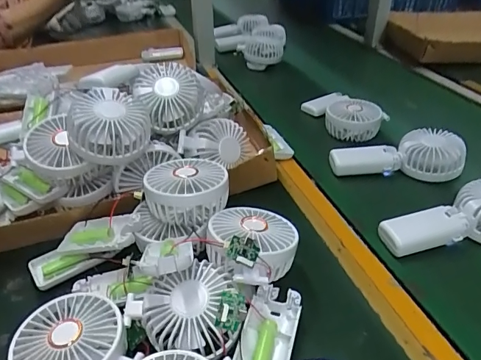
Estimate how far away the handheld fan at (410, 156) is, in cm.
57.7
